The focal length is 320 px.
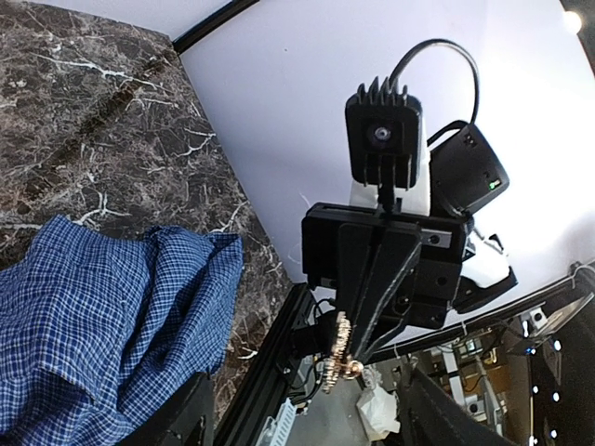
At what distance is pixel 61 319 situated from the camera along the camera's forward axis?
0.501ft

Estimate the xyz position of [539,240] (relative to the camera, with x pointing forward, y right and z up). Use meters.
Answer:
(0.644, 0.624, -0.051)

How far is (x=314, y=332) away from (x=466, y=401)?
1.669 ft

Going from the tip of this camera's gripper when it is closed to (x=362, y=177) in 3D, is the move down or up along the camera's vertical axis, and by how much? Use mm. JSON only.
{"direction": "up", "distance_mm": 77}

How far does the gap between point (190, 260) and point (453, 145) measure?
0.30 metres

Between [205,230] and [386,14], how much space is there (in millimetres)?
608

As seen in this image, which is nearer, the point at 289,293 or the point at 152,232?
the point at 152,232

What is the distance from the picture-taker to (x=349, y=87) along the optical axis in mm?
667

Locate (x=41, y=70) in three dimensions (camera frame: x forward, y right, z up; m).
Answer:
(0.309, -0.349, 0.207)

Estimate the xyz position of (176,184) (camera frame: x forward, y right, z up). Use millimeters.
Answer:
(519, -201, 61)

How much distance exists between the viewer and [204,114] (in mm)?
703

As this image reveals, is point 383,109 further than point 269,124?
No

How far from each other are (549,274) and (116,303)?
940 mm

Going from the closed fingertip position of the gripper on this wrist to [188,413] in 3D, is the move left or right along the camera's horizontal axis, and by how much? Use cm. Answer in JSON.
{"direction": "left", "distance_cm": 3.2}

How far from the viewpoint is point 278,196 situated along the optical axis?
0.77m

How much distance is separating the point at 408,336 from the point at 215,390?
59.6cm

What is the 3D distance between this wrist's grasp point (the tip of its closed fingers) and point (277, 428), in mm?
501

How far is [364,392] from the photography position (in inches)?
34.07

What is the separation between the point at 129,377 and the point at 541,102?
2.938 ft

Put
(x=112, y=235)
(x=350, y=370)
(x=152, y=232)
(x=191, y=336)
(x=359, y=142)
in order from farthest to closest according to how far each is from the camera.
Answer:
(x=152, y=232) → (x=112, y=235) → (x=191, y=336) → (x=359, y=142) → (x=350, y=370)

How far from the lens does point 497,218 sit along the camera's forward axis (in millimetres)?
661

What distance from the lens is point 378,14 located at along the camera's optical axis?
0.60m

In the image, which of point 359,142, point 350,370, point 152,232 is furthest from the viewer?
point 152,232

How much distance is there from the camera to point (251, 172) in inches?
30.11

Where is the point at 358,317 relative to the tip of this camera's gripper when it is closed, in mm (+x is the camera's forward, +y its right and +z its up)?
(41, 26, 11)

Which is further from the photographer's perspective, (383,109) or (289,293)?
(289,293)

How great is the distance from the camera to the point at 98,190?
1.189 ft
